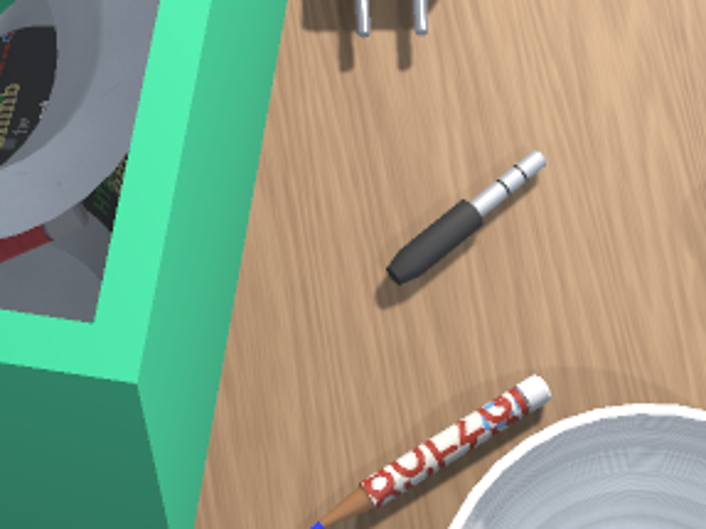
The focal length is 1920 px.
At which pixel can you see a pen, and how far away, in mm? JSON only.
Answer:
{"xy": [439, 451], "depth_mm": 579}

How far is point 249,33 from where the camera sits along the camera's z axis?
1.647 ft

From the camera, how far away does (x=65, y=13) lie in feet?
1.590

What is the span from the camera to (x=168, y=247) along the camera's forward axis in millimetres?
382

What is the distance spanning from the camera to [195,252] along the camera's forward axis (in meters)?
0.443
